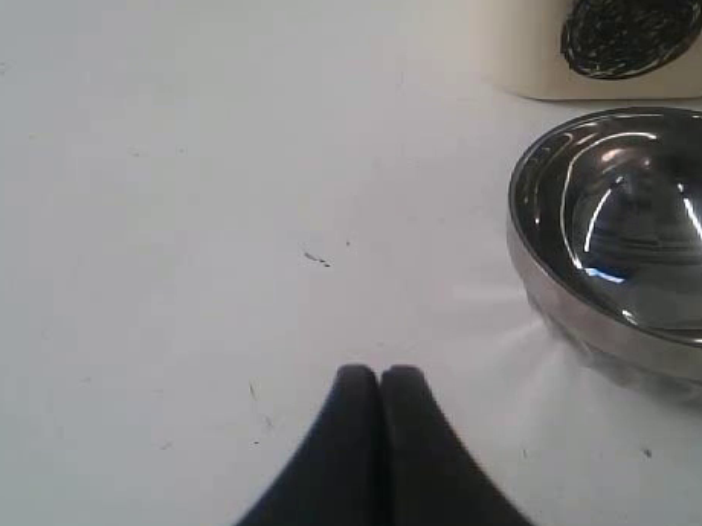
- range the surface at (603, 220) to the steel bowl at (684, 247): 3.0cm.
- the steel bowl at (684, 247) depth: 26.0cm.
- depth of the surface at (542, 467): 24.7cm.
